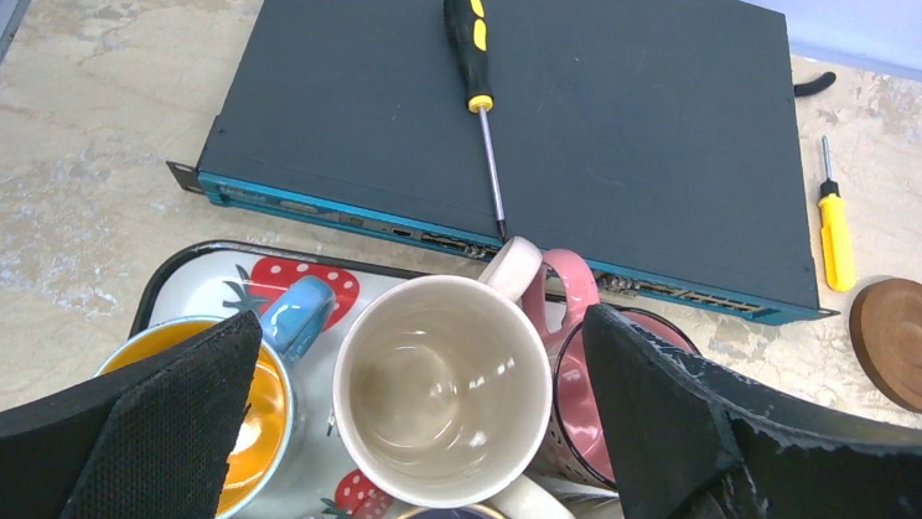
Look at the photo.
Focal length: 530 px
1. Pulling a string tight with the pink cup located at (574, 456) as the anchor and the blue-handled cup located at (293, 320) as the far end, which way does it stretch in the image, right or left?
Left
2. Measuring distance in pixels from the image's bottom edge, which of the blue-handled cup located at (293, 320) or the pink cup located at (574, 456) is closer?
The pink cup
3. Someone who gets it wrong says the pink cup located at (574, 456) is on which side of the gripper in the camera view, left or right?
Left
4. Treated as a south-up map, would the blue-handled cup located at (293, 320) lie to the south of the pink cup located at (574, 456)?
Yes
